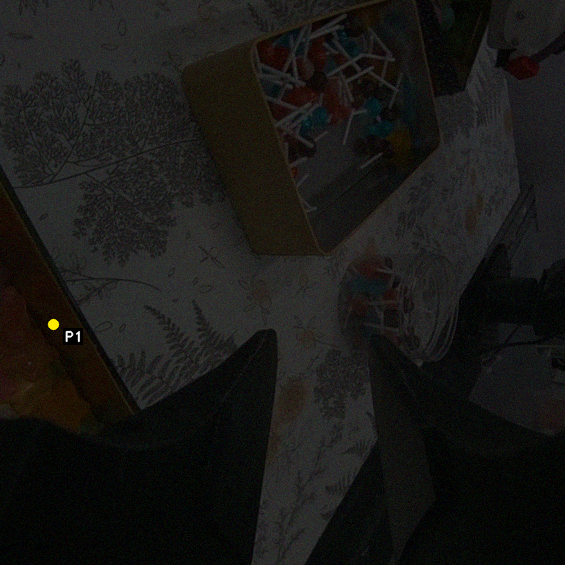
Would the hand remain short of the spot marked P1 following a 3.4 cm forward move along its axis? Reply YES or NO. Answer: NO
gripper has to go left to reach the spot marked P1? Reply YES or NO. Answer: YES
